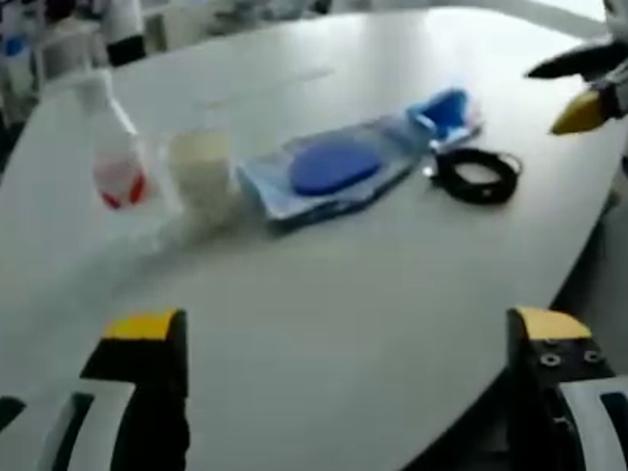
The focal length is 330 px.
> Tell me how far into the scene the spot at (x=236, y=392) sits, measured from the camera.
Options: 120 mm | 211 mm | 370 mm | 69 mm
211 mm
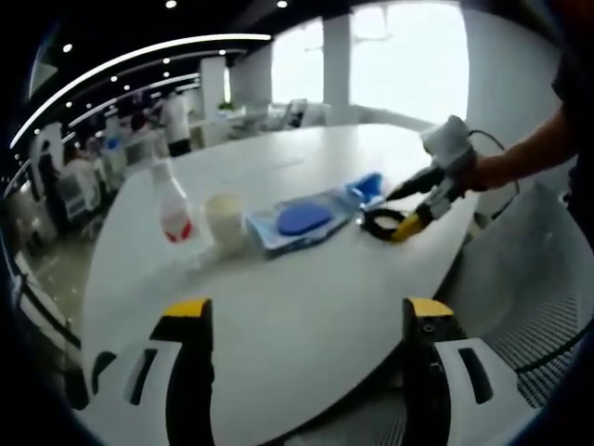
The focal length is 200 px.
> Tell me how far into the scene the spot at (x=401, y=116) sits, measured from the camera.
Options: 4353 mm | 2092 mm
2092 mm
